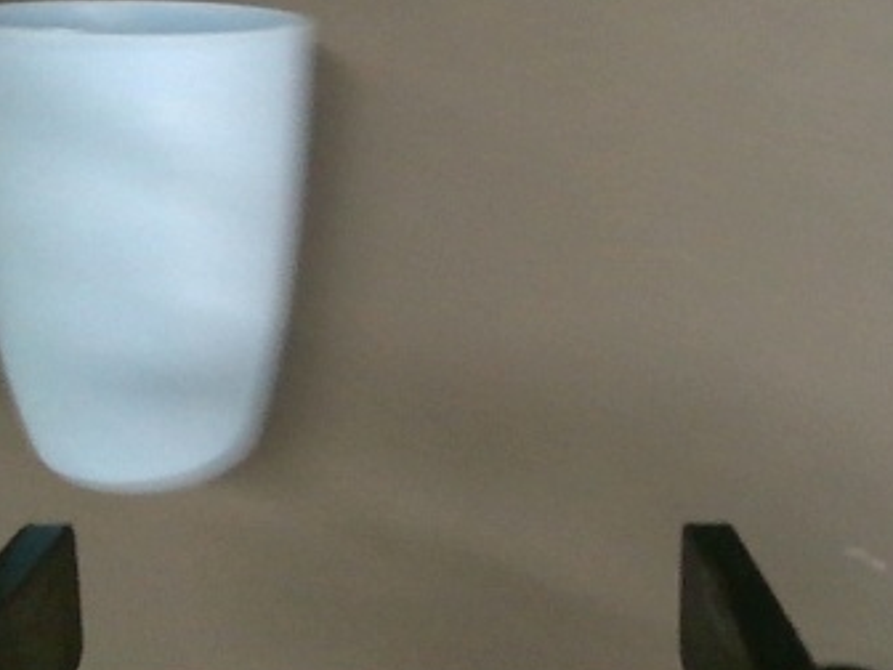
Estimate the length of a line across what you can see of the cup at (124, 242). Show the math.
Actual span: about 12.2 cm
Edges: (124, 1), (124, 490)
Apparent span = 490 - 1 = 489 px
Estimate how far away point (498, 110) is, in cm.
28.3
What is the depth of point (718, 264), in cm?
29.4
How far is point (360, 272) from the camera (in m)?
0.288
